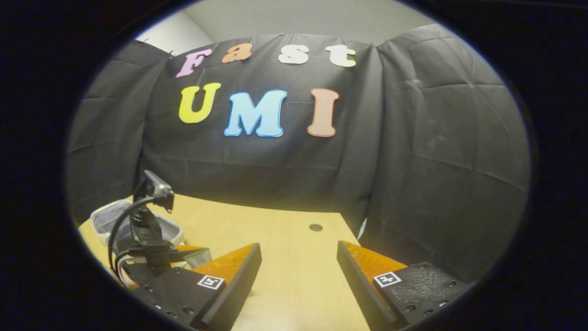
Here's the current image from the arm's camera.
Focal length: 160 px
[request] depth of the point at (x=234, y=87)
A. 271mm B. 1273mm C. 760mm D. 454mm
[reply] C.
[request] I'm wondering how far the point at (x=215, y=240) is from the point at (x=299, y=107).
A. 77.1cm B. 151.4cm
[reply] A.
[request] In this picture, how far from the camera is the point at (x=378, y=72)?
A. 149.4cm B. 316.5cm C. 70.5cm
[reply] C.
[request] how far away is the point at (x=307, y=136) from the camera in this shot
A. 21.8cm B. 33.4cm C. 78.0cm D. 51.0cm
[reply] C.
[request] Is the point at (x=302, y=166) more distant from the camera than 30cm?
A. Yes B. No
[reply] A.
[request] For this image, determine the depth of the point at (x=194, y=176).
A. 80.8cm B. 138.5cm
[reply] A.
